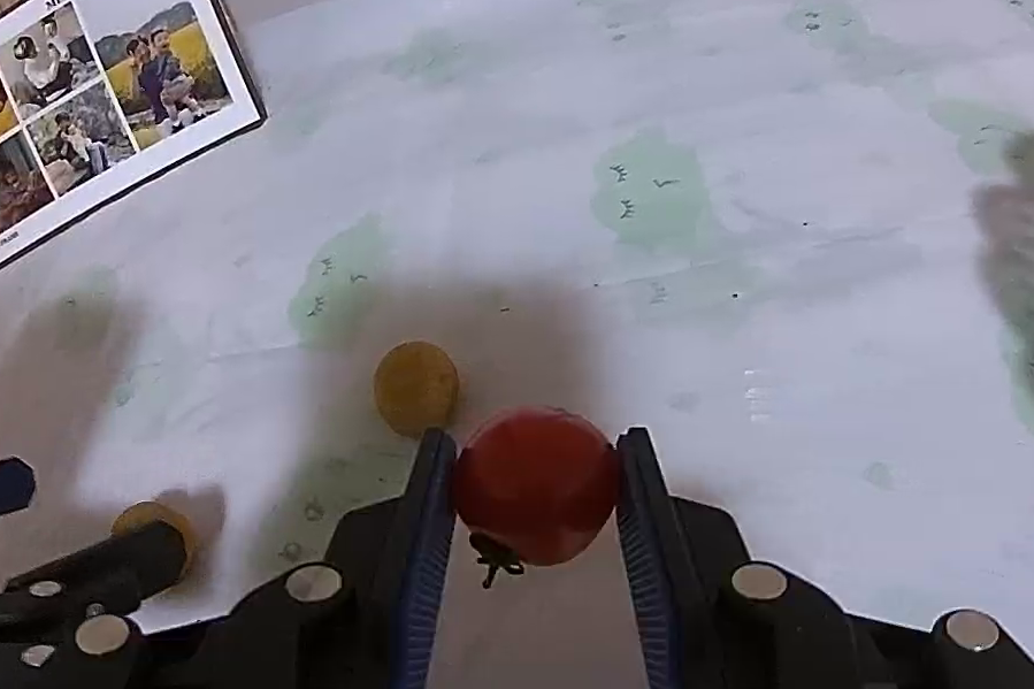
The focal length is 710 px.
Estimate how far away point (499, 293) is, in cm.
24.1
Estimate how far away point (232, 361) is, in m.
0.249
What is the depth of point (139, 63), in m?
0.361
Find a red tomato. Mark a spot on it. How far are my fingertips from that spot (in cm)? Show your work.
Where the fingertips would meet: pixel (535, 469), depth ≈ 12.9 cm
Red tomato: pixel (535, 485), depth ≈ 10.7 cm
Forward = object depth - fingertip depth = 10.7 - 12.9 = -2.2 cm
Right of the fingertips ≈ 0.0 cm
Down from the fingertips ≈ -0.3 cm
Distance = sqrt(forward^2 + right^2 + down^2) = sqrt((-2.2)^2 + 0.0^2 + (-0.3)^2) = 2.2 cm
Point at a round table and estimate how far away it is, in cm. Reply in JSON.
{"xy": [768, 117], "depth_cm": 27.8}
